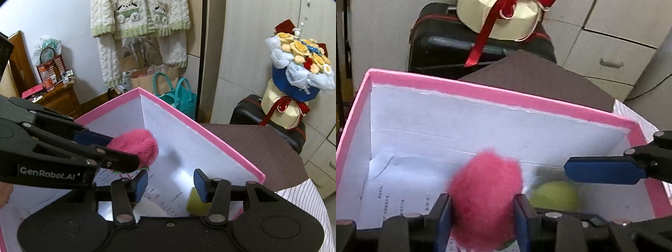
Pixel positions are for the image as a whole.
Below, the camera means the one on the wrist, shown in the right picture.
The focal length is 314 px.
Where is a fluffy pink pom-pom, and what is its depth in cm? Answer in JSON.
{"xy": [485, 197], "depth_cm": 13.9}
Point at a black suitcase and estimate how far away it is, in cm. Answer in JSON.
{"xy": [443, 46], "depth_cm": 67.0}
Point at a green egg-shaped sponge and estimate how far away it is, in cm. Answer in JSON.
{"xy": [555, 197], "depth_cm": 24.8}
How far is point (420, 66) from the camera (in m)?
0.703
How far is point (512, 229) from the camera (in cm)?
13.8
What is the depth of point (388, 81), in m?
0.191
